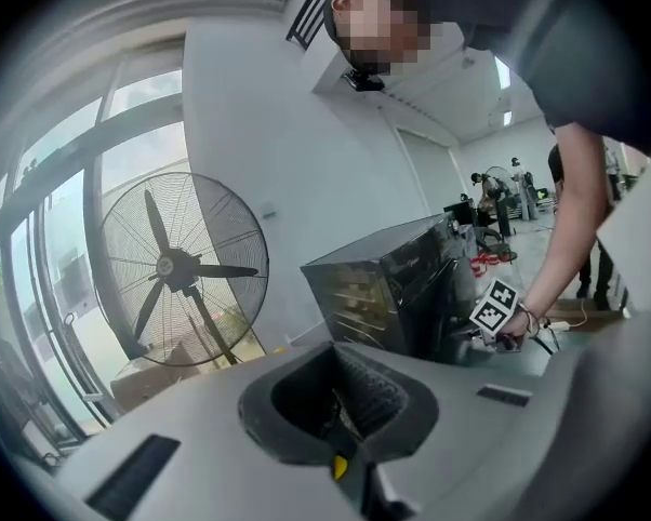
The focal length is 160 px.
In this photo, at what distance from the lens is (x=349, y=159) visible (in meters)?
1.423

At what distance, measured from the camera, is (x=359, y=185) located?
4.740 ft

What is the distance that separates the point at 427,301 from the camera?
1.359 feet

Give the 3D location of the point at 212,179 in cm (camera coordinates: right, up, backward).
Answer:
(-49.6, 35.0, -59.1)

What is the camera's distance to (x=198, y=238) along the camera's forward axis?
593 millimetres

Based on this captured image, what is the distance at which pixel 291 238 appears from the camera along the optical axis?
1.100 metres

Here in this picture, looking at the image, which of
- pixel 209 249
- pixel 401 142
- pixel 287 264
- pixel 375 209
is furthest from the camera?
pixel 401 142

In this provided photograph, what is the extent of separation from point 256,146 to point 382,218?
1.283 meters

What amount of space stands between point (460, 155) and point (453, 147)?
0.304 meters

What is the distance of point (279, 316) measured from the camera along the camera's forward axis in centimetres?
101.5

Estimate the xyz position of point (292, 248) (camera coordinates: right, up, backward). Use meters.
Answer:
(-0.225, 0.084, -1.097)

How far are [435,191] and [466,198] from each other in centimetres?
137.8

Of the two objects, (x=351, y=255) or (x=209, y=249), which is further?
(x=209, y=249)

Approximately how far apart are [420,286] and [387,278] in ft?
0.418

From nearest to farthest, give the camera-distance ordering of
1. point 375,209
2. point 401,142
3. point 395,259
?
point 395,259
point 375,209
point 401,142

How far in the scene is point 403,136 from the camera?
2185 millimetres

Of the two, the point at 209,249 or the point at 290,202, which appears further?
the point at 290,202

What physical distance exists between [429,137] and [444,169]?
81.5cm

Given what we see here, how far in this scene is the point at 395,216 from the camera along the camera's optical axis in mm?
1669

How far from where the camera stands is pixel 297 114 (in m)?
1.179

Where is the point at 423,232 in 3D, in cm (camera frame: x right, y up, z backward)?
(28.8, 8.1, -43.3)

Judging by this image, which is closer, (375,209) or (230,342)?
(230,342)

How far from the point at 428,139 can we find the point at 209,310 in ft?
14.796
